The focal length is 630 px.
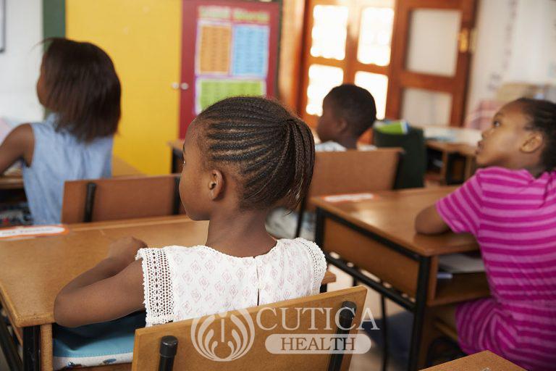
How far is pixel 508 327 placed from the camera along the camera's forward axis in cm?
183

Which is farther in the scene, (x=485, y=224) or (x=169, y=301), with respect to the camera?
(x=485, y=224)

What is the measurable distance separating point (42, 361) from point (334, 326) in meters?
0.61

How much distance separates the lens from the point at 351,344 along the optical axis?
3.93 feet

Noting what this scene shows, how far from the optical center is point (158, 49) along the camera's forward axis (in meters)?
4.46

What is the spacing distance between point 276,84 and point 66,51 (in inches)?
118

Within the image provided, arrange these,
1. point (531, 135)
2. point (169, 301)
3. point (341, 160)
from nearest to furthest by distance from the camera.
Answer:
point (169, 301) < point (531, 135) < point (341, 160)

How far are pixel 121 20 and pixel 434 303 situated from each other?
3123 millimetres

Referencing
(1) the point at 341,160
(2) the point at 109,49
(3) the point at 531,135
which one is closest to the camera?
(3) the point at 531,135

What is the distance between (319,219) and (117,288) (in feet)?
4.37

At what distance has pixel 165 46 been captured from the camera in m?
4.48

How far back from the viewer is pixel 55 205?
7.54 ft

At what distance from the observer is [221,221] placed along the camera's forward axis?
1.21 m

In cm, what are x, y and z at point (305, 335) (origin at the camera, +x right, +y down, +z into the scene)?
(5, 27, 113)

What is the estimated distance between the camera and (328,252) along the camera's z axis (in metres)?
2.39

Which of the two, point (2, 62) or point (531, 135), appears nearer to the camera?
point (531, 135)

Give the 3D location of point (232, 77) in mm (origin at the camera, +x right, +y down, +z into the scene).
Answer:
(-347, -831, 4832)

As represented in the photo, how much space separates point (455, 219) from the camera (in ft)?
6.32

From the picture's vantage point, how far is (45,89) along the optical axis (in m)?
2.18

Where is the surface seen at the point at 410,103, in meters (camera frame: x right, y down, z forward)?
(1.25, -0.78, 5.98)

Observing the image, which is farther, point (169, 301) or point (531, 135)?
point (531, 135)

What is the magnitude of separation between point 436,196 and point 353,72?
14.5 feet

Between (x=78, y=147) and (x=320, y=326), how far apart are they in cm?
145
